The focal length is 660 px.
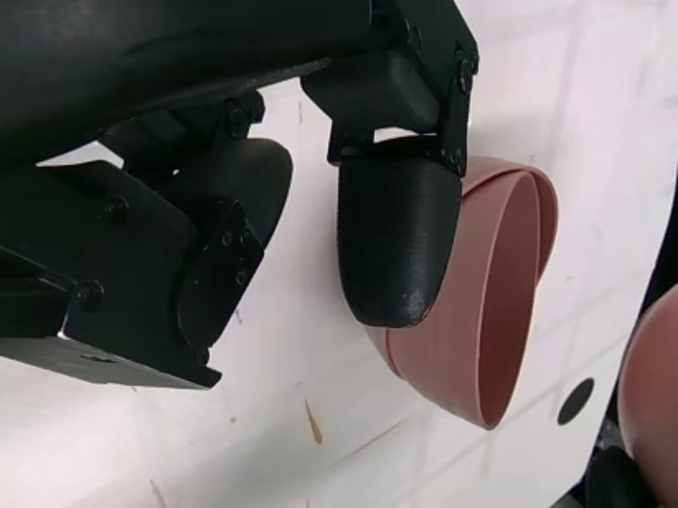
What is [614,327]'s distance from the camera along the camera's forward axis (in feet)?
2.127

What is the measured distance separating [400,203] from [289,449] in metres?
0.290

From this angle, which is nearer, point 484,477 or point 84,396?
point 84,396

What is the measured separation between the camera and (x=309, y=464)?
0.418m

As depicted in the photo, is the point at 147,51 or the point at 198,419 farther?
the point at 198,419

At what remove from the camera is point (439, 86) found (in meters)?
0.129

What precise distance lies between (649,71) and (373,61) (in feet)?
1.310

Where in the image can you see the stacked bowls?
(480,305)

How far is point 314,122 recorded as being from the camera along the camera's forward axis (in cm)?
28.4

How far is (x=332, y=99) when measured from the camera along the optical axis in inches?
5.15

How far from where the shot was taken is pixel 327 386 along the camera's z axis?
1.280 ft

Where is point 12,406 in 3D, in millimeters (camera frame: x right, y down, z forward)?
(-125, 58, 263)

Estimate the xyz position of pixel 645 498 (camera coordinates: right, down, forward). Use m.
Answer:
(0.114, 0.091, 0.240)

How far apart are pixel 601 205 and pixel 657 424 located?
0.976 feet

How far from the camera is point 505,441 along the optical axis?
24.10 inches

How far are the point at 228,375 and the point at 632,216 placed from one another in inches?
15.17

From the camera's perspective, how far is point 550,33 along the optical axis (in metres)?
0.354

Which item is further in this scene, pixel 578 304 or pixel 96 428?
pixel 578 304
